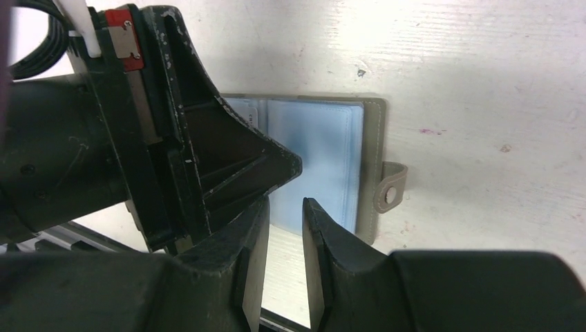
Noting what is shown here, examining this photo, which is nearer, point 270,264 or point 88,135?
point 88,135

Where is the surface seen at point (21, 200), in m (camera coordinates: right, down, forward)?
(-0.089, 0.012, 0.098)

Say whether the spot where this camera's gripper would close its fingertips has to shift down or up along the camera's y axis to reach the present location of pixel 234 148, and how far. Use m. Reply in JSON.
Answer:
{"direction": "up", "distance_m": 0.027}

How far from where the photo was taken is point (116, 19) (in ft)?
0.319

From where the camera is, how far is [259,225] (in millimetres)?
107

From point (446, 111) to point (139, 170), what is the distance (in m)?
0.166

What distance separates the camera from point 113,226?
0.341m

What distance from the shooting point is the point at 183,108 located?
0.414 ft

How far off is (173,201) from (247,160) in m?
0.047

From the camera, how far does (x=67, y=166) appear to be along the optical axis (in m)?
0.103

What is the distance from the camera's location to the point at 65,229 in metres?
0.384

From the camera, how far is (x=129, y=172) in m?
0.106

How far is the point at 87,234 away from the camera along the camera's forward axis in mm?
368

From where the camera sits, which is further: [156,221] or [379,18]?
[379,18]

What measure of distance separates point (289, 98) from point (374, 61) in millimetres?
62

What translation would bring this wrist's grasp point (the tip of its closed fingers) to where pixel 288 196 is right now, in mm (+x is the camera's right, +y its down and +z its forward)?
(1, 5, 78)

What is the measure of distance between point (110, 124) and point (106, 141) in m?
0.013

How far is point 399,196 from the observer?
0.598ft

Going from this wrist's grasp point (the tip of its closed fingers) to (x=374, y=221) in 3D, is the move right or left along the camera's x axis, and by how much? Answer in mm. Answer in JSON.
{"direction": "right", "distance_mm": 63}

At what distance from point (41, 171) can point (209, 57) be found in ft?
0.510

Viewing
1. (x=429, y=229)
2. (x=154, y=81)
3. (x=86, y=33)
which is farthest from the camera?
(x=429, y=229)

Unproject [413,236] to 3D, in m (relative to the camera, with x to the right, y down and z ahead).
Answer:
(0.085, 0.049, 0.207)

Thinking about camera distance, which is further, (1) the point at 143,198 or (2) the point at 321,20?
(2) the point at 321,20

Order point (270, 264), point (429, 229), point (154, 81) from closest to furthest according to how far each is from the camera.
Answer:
point (154, 81)
point (429, 229)
point (270, 264)

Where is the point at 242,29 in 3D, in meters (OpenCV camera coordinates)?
(-0.034, -0.096, 0.211)

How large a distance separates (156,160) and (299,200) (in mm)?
121

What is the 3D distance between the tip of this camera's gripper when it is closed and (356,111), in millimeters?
72
